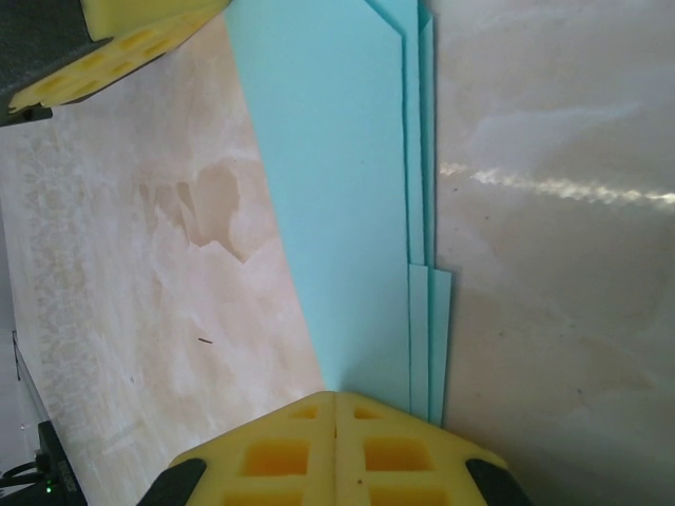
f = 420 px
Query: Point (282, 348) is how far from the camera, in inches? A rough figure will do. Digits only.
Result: 4
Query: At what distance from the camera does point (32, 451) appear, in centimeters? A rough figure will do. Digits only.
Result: 36
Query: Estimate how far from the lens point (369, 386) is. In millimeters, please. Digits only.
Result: 87
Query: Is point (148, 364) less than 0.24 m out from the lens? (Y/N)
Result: Y
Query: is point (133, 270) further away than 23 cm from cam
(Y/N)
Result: N
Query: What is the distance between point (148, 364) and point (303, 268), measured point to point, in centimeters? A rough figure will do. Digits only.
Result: 13
